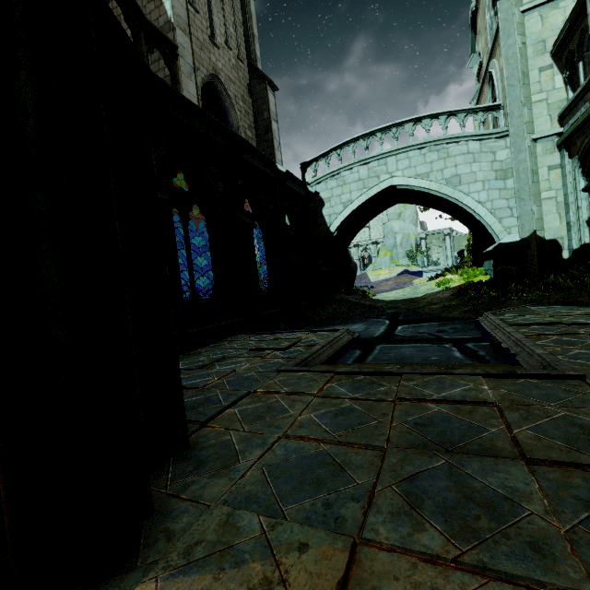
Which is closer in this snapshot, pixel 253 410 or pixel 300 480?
pixel 300 480

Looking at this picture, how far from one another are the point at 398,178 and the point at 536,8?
7.18 metres

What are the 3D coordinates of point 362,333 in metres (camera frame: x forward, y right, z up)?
(8.05, 1.85, -1.04)

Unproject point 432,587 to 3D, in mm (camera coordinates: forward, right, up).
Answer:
(1091, 510, -1082)

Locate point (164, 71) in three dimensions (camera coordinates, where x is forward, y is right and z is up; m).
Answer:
(10.11, -4.47, 7.66)

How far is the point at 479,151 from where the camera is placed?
12180 mm

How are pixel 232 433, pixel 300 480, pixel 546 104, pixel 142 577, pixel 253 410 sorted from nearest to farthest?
pixel 142 577 < pixel 300 480 < pixel 232 433 < pixel 253 410 < pixel 546 104

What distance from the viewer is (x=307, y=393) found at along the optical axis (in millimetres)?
3182

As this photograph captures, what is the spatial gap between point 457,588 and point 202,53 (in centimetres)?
1702

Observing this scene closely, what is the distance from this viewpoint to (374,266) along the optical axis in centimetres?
4791

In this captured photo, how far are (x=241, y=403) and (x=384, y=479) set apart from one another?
1.82m

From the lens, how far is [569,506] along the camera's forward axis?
1.38 meters

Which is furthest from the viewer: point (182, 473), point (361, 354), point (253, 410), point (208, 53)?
point (208, 53)

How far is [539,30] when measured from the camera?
35.9ft

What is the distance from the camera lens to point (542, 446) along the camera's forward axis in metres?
1.80

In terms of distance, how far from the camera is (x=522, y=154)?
11.1m

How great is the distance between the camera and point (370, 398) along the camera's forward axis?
2885 millimetres

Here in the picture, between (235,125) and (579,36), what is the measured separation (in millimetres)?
13250

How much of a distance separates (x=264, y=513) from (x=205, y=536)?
0.30 metres

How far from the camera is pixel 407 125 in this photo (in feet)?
44.0

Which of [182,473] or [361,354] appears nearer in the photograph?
[182,473]

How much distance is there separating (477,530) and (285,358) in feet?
12.7
